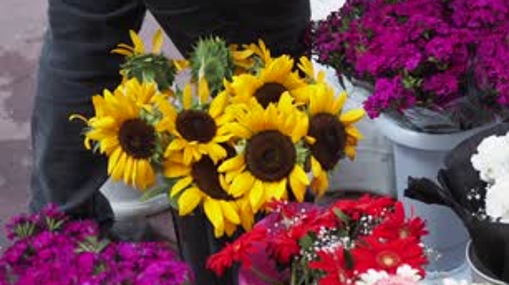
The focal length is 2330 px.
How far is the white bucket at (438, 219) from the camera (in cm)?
328.9
